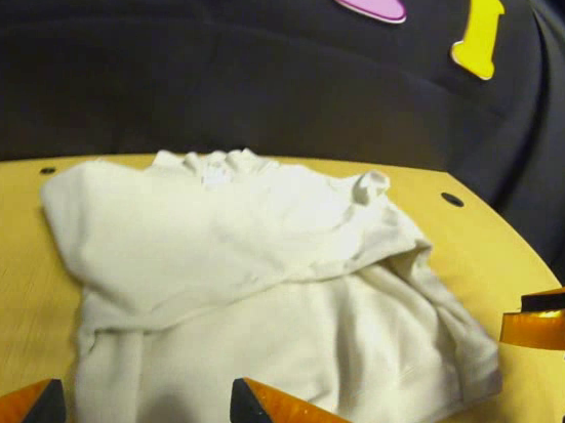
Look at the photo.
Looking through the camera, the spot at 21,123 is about 0.354 m away.
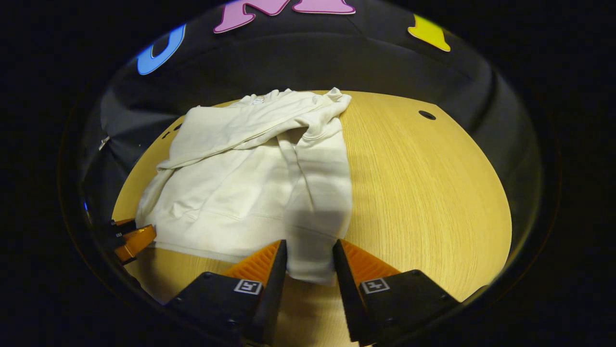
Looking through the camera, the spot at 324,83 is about 0.408 m away.
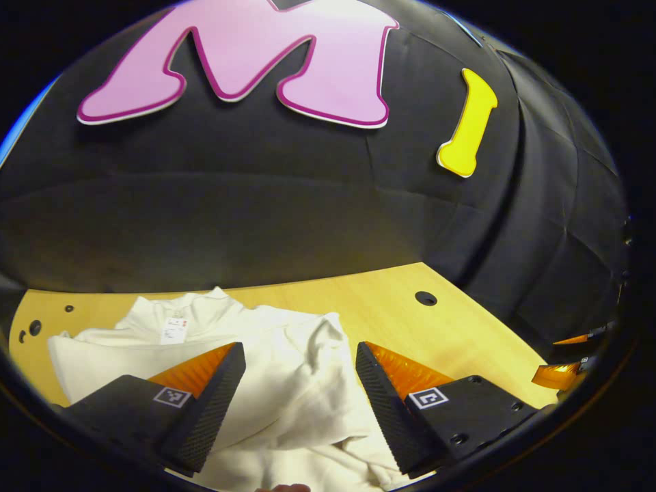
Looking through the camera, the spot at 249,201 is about 0.238 m away.
